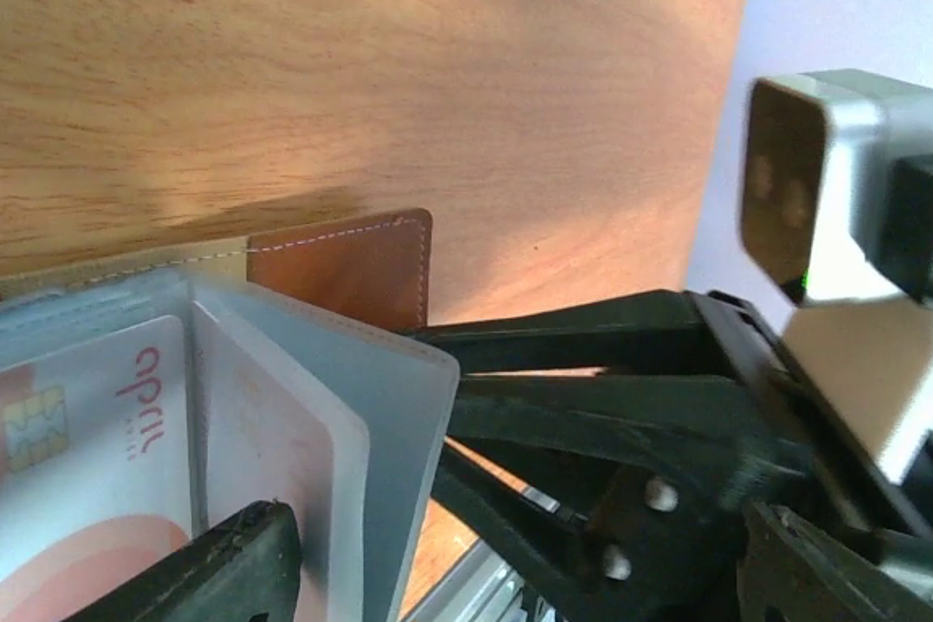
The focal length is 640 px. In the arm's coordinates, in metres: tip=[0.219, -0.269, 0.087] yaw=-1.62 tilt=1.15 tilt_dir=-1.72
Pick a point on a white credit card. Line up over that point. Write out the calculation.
White credit card: at (91, 411)
Going straight down, the gripper lands at: (407, 496)
Offset right in the picture ≈ -0.017 m
Offset up in the picture ≈ 0.014 m
Picture right, in the arm's axes = (cos(yaw), sin(yaw)) = (cos(-1.62), sin(-1.62)) = (-0.049, -0.999)
Picture up, in the arm's axes = (-sin(yaw), cos(yaw)) = (0.999, -0.049)
Move = offset right · picture right + offset up · picture up = -0.017 · (-0.049, -0.999) + 0.014 · (0.999, -0.049) = (0.015, 0.016) m
Target = tip + move = (0.219, -0.269) + (0.015, 0.016) = (0.234, -0.253) m
Length of the move = √(0.015² + 0.016²) = 0.022 m
Lined up already (within 0.02 m)? 0.022 ≥ 0.02, so no
